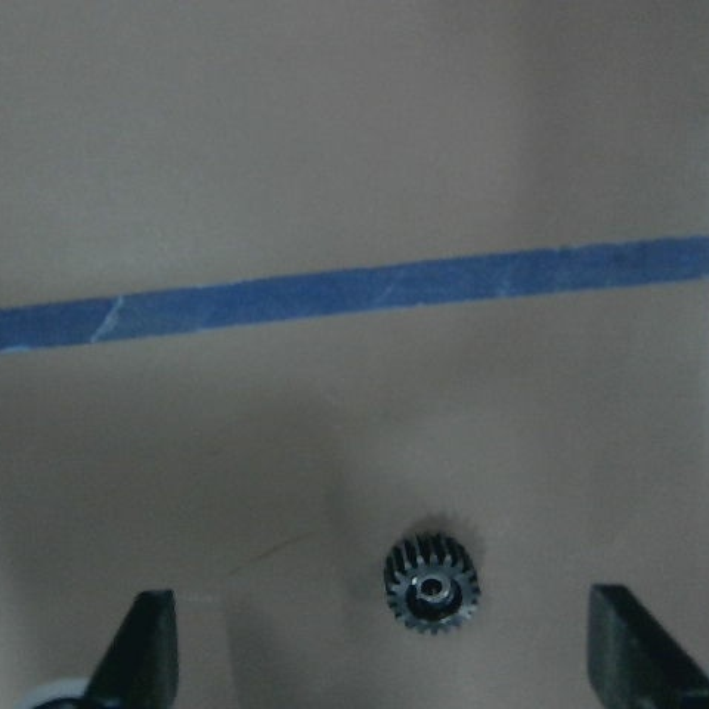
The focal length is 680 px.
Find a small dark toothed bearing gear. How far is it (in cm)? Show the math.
Location: (430, 576)
Opposite edges: (416, 537), (444, 630)
Apparent span = sqrt((444 - 416)**2 + (630 - 537)**2) = 97 px
Physical span ~ 2.4 cm
Distance from the camera = focal length * physical span / apparent span = 680 * 2.4 / 97 = 16.8 cm
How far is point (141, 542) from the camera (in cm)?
16.7
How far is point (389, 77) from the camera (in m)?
0.139
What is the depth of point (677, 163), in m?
0.143
